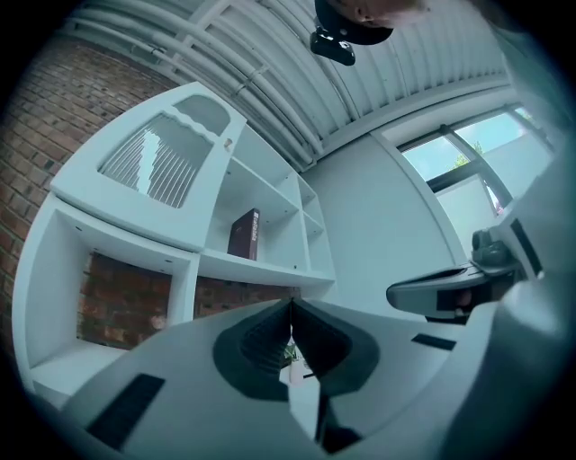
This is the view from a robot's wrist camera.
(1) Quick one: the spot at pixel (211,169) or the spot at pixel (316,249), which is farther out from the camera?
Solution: the spot at pixel (316,249)
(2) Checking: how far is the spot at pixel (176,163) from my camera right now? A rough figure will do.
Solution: 0.23 m
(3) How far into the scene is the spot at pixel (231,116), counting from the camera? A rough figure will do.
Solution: 0.45 m
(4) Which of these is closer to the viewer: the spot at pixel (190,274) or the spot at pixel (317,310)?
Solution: the spot at pixel (317,310)
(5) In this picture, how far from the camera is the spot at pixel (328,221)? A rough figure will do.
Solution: 1.28 m
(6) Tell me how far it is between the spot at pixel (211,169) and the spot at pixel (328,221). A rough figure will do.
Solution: 1.14 m
